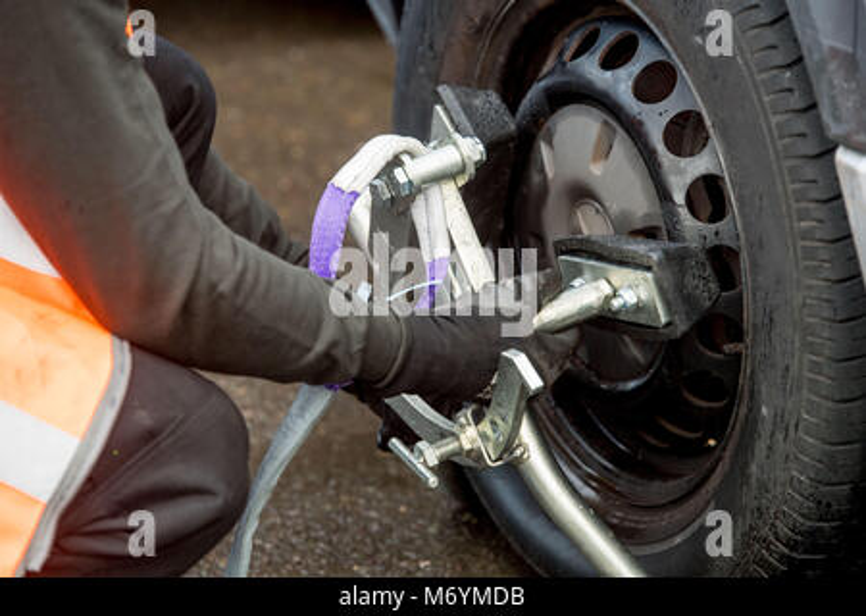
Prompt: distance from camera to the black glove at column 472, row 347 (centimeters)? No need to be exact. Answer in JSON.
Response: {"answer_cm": 133}

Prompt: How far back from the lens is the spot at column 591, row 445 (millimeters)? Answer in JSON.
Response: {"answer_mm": 1516}

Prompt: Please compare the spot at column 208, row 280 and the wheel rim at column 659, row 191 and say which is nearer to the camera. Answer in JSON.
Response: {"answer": "spot at column 208, row 280"}

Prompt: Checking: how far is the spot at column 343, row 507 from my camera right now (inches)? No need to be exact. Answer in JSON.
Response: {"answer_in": 67}

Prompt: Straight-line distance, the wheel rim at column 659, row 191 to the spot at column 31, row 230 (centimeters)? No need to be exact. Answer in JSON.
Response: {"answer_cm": 48}

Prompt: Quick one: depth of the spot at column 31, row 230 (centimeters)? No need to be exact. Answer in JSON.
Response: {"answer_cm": 119}

